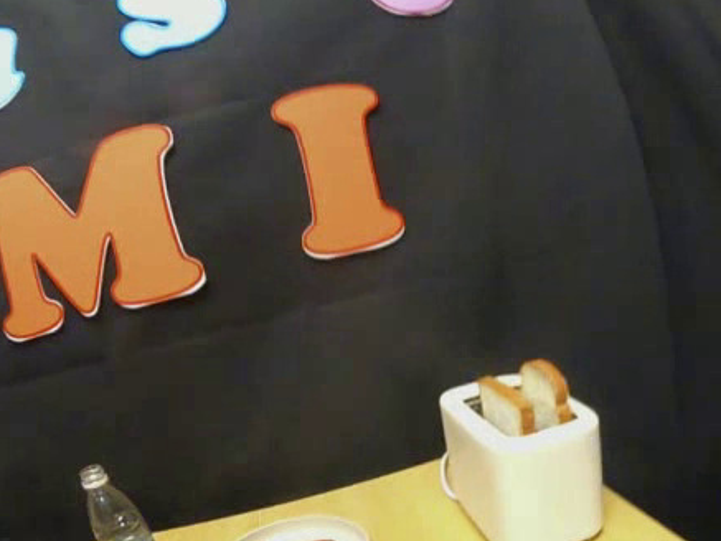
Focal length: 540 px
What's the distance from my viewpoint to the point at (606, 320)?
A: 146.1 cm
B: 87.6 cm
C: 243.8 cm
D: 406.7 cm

B

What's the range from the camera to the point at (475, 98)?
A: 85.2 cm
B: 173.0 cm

A

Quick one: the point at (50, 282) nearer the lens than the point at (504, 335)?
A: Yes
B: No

A

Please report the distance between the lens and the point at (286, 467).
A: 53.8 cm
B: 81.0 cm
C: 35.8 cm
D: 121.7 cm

B

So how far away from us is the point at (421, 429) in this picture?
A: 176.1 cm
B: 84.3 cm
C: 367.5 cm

B

